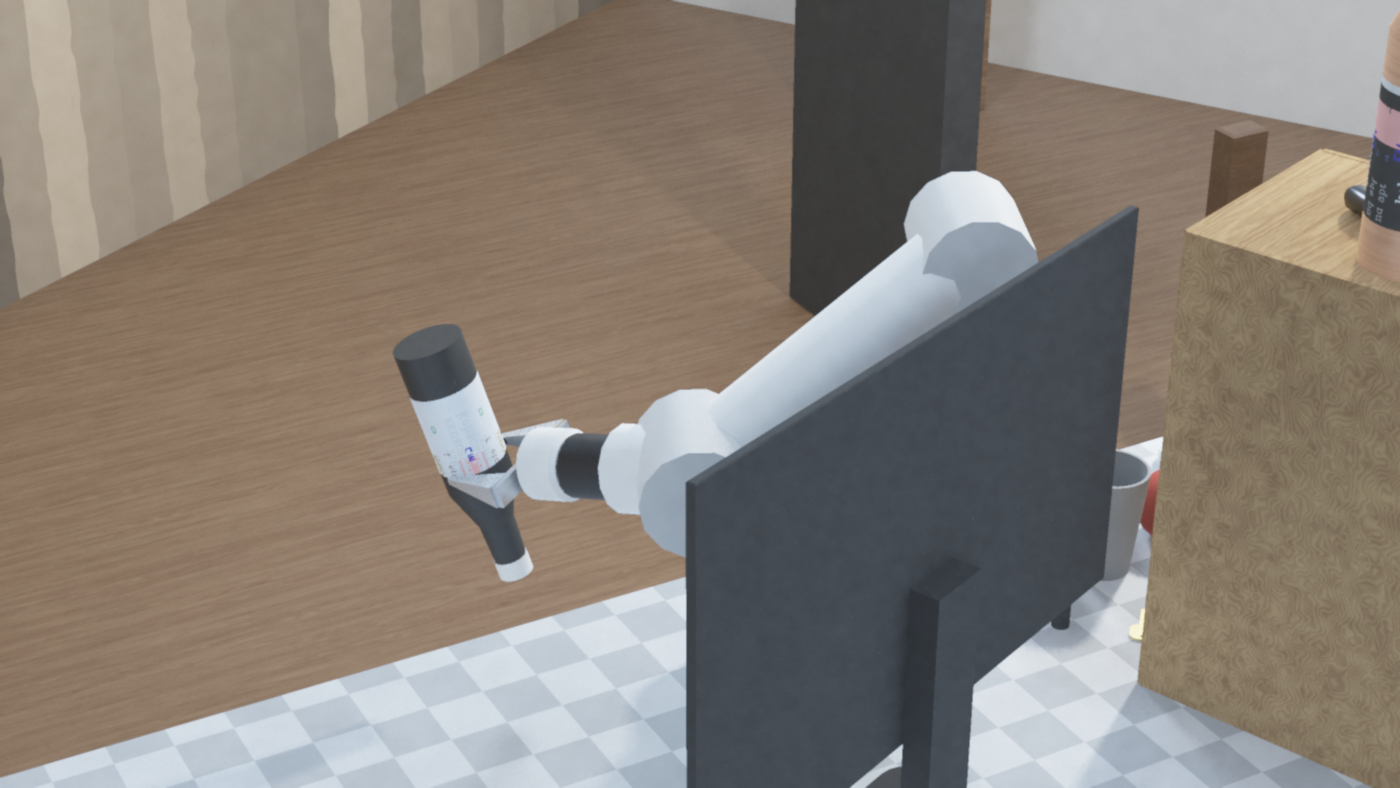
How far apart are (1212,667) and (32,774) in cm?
99.2

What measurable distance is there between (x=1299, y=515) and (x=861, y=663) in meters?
0.439

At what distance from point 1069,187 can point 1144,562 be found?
280.9 centimetres

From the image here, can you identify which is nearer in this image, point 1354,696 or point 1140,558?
point 1354,696

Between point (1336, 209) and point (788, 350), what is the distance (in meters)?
0.459

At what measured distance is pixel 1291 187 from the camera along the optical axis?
6.372ft

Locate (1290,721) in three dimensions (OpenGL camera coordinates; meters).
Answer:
(0.493, -0.273, -1.969)

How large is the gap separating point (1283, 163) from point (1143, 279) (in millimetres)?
709

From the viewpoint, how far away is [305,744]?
1989 millimetres

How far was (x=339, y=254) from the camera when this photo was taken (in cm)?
466.6

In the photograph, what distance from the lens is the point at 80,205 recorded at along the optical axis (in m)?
4.565

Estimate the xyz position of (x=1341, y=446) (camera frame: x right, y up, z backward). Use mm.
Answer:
(500, -41, -1838)

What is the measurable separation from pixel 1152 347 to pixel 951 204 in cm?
247.6

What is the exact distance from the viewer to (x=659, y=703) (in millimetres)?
2041

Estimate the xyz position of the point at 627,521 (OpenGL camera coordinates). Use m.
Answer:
(-0.116, -0.203, -3.764)

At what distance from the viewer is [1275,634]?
194.7 cm

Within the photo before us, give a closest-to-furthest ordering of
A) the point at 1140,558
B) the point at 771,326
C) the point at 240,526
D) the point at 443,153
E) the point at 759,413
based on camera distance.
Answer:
the point at 759,413, the point at 1140,558, the point at 240,526, the point at 771,326, the point at 443,153

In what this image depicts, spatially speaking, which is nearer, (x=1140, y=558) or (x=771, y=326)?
(x=1140, y=558)

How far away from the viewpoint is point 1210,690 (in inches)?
79.29

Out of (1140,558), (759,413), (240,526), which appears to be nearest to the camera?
(759,413)

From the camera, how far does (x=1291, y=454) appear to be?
1872mm

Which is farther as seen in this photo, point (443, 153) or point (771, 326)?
point (443, 153)

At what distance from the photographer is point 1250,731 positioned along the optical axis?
200.1cm
